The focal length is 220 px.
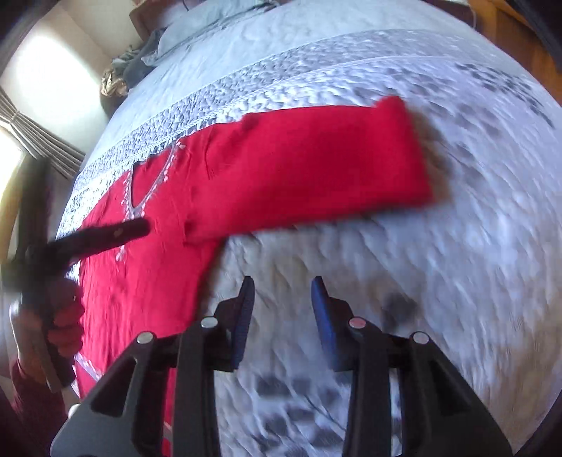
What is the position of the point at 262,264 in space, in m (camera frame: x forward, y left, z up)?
(0.172, 0.016, -0.027)

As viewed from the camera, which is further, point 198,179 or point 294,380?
point 198,179

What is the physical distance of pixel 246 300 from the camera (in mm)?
104

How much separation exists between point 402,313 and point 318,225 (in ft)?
0.294

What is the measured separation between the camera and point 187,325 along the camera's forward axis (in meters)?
0.177

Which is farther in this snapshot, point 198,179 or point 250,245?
point 198,179

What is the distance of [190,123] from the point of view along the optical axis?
14.42 inches

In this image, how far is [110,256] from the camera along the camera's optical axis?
0.298 meters

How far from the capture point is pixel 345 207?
15.5cm

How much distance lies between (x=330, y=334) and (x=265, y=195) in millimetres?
135

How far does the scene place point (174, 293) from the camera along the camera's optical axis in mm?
200

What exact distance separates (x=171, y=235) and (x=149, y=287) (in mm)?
71

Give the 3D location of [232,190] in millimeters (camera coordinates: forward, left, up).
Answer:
(209, 49, 41)

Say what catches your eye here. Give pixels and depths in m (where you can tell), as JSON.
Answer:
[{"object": "curtained window", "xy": [31, 137]}, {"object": "bare bedspread", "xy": [456, 281], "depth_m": 0.106}]

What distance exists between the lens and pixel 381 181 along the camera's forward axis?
0.142 metres

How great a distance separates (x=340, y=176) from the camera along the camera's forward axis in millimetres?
162

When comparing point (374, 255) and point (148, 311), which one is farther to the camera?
point (148, 311)

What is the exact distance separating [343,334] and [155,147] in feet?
1.639
